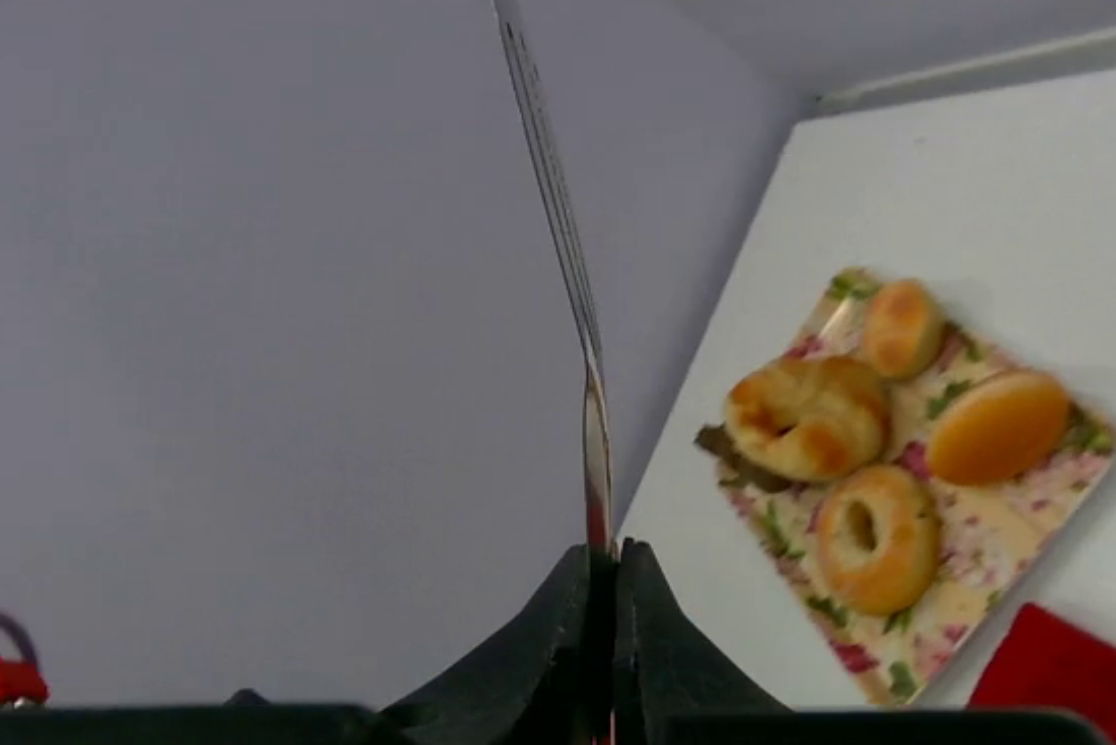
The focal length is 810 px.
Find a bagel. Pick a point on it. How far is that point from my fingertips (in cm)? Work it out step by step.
Where the fingertips would meet: pixel (612, 554), depth ~ 14.9 cm
Bagel: pixel (806, 419), depth ~ 53.1 cm
Ahead = object depth - fingertip depth = 53.1 - 14.9 = 38.2 cm
Right of the fingertips ~ 11.5 cm
Down from the fingertips ~ -4.0 cm
Straight-line distance = sqrt(ahead**2 + right**2 + down**2) = sqrt(38.2**2 + 11.5**2 + (-4.0)**2) = 40.1 cm
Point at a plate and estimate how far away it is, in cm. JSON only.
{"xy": [999, 526], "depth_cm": 46.0}
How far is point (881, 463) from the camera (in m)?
0.545
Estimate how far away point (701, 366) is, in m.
0.802
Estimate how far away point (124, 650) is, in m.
0.699
